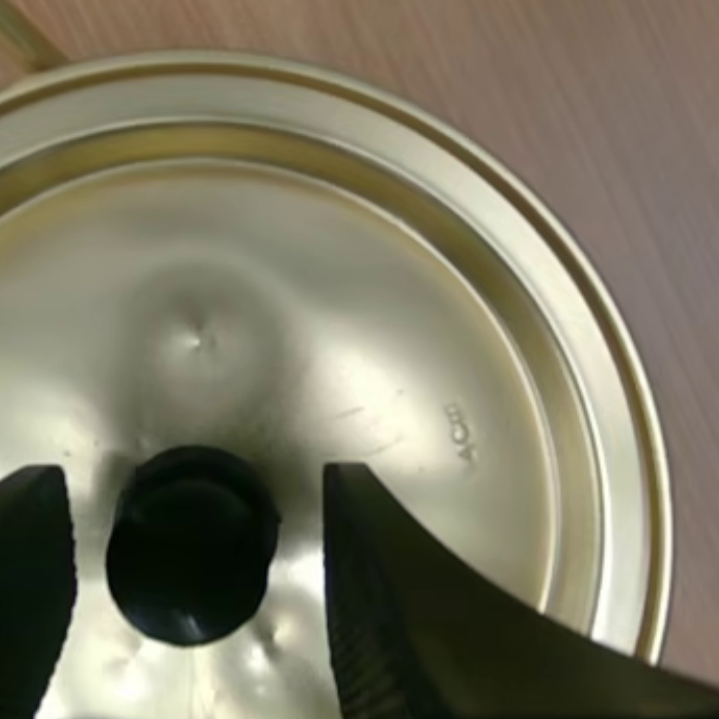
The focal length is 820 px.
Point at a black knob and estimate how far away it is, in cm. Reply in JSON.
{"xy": [190, 551], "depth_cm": 12.2}
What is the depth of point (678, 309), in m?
0.252
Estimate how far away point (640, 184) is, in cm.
25.6
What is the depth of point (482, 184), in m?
0.149
